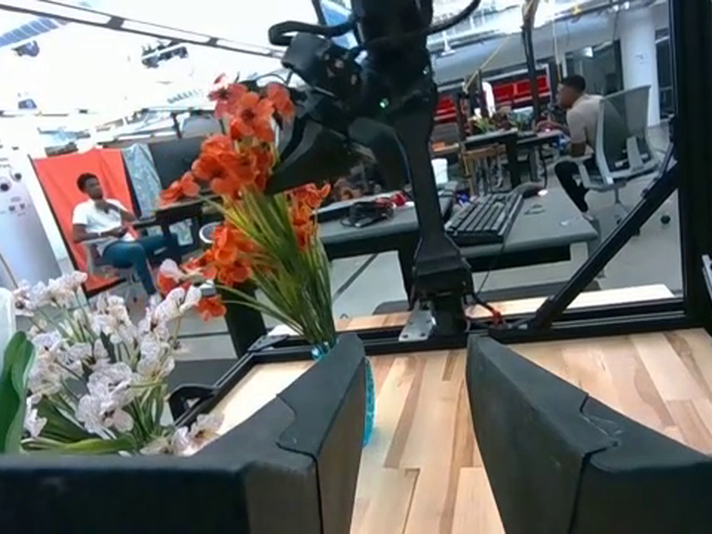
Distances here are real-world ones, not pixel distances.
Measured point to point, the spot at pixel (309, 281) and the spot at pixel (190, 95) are 526.3 cm apart.
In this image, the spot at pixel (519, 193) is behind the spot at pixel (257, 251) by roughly 95.0 cm.
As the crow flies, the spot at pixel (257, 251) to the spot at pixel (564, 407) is 45.2 cm.
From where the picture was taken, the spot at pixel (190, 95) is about 517.1 cm away.
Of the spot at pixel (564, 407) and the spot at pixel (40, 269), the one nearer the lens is the spot at pixel (564, 407).
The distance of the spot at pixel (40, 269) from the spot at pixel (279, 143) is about 593.8 cm.
